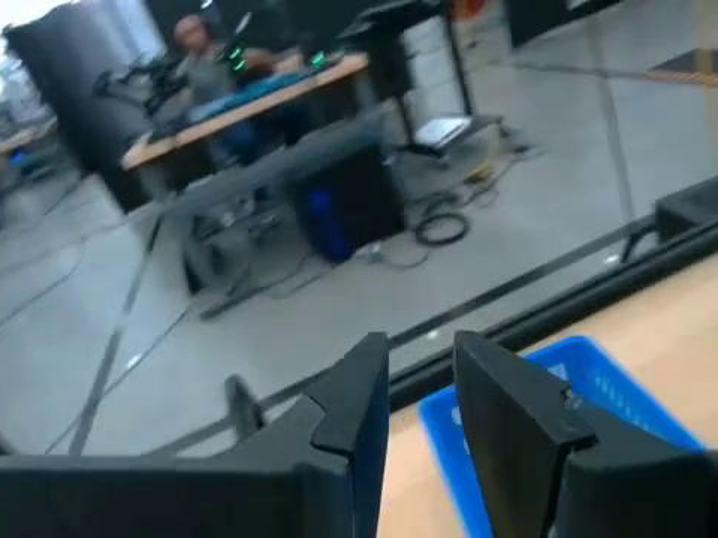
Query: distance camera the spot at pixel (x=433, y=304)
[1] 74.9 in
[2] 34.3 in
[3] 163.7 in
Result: [1]
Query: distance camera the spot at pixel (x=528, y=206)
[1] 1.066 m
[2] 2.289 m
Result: [2]
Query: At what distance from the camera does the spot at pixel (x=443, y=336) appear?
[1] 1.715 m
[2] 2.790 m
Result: [1]
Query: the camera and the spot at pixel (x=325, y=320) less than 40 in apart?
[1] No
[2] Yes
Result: [1]
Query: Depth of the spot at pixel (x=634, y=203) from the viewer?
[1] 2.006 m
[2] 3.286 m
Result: [1]
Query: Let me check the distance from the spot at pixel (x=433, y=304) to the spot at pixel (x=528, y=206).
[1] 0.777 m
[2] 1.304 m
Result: [1]
